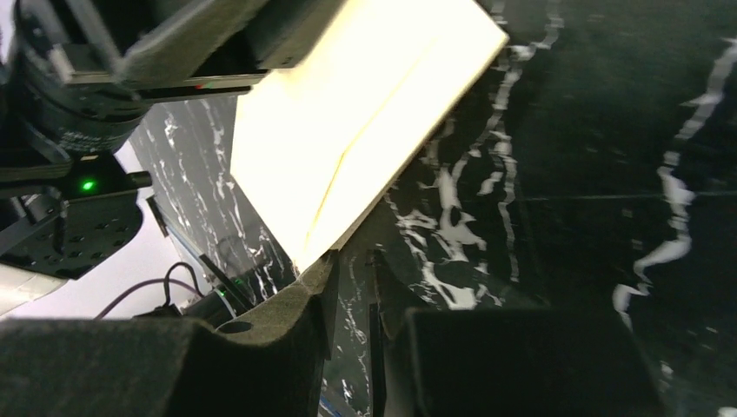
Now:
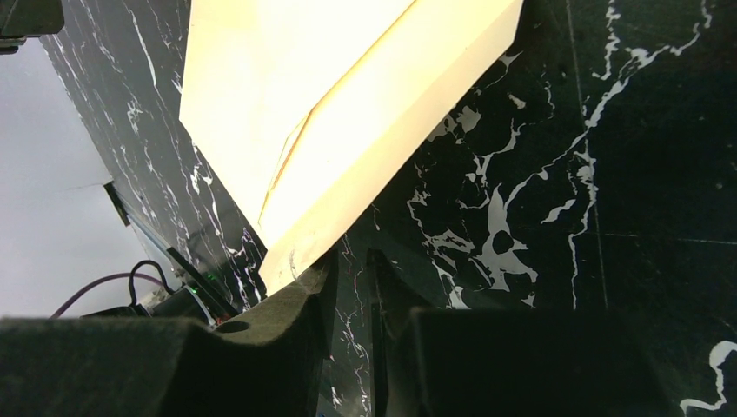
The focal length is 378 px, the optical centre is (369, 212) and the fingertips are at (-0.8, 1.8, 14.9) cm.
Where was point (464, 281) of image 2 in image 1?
[432, 255]
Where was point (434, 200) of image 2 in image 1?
[402, 183]
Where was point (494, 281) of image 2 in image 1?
[453, 252]
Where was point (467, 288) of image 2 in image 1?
[435, 263]
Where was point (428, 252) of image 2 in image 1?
[402, 232]
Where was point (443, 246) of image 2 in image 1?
[413, 225]
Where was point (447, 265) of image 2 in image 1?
[417, 242]
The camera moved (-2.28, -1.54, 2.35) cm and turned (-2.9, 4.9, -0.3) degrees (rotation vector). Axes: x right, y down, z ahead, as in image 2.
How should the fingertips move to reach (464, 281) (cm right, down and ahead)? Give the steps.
In image 1: (432, 255)
Lens distortion: small
With the camera's turn undone = (432, 255) rotated by (2.9, -4.9, 0.3) degrees = (399, 236)
Parallax in x = 399 - 464 = -65 px
Pixels from centre = 399 - 369 = 30 px
Depth = (focal length · move right - pixels from centre · move ahead) / parallax = (378 · (-2.28) - 30 · 2.35) / (-65) = (-861.84 - 70.5) / (-65) = -932.34 / (-65) = 14.3 cm
Right of the camera = (x - centre x) · depth / focal length = (464 - 369) · 14.3 / 378 = 3.6 cm
Down from the camera = (y - centre y) · depth / focal length = (281 - 212) · 14.3 / 378 = 2.6 cm
From the fingertips = (right, down, depth) - fingertips = (3.6, 2.6, 14.3) - (-0.8, 1.8, 14.9) = (4.4, 0.8, -0.6) cm
If I closed now, would that point be between the fingertips? maybe
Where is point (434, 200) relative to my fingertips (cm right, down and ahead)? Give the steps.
In image 1: (402, 183)
Lens distortion: small
With the camera's turn undone = (402, 183) rotated by (2.9, -4.9, 0.3) degrees = (370, 164)
Parallax in x = 370 - 434 = -64 px
Pixels from centre = 370 - 369 = 1 px
Depth = (focal length · move right - pixels from centre · move ahead) / parallax = (378 · (-2.28) - 1 · 2.35) / (-64) = (-861.84 - 2.35) / (-64) = -864.19 / (-64) = 13.5 cm
Right of the camera = (x - centre x) · depth / focal length = (434 - 369) · 13.5 / 378 = 2.3 cm
Down from the camera = (y - centre y) · depth / focal length = (200 - 212) · 13.5 / 378 = -0.4 cm
From the fingertips = (right, down, depth) - fingertips = (2.3, -0.4, 13.5) - (-0.8, 1.8, 14.9) = (3.1, -2.2, -1.4) cm
If I closed now, would that point be between the fingertips? no
